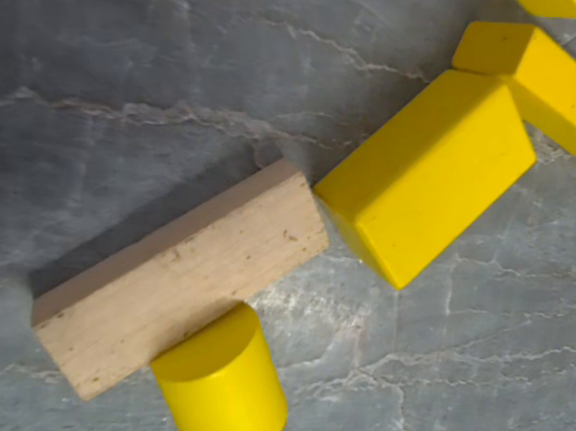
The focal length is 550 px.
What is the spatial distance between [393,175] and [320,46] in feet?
0.134

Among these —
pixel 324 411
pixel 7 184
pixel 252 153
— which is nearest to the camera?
pixel 7 184

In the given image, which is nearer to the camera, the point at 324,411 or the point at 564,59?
the point at 564,59

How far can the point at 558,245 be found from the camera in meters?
0.220

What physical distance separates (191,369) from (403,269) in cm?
6.2

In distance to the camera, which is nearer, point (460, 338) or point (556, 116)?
point (556, 116)

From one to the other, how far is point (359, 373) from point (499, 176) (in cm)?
8.5

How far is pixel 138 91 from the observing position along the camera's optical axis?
14.1 centimetres

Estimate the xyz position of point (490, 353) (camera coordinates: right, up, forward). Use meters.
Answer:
(0.083, -0.052, 0.223)

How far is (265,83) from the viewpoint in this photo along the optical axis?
0.498ft

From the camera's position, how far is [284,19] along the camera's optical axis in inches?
5.84

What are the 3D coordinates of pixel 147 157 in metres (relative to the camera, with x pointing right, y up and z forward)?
(-0.036, 0.015, 0.147)

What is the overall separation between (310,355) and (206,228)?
2.66 inches

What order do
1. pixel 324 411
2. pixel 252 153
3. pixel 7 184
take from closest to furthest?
1. pixel 7 184
2. pixel 252 153
3. pixel 324 411

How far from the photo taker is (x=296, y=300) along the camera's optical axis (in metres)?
0.180

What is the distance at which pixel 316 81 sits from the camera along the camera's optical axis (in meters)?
0.158

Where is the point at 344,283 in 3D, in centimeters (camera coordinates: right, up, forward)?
(2.0, -2.1, 18.5)

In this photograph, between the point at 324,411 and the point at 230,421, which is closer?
the point at 230,421

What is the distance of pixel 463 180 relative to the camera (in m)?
0.153

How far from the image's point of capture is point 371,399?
8.11 inches

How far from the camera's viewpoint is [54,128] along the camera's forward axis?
136 millimetres

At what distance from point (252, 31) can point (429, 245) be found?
0.246 feet

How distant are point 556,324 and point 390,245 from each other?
0.414ft
